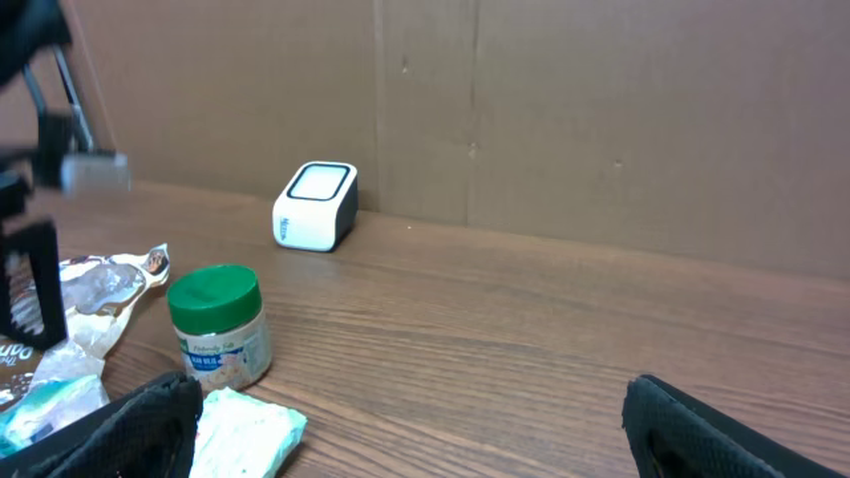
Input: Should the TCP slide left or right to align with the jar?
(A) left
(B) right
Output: A
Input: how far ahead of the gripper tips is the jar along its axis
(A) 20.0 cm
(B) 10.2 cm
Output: A
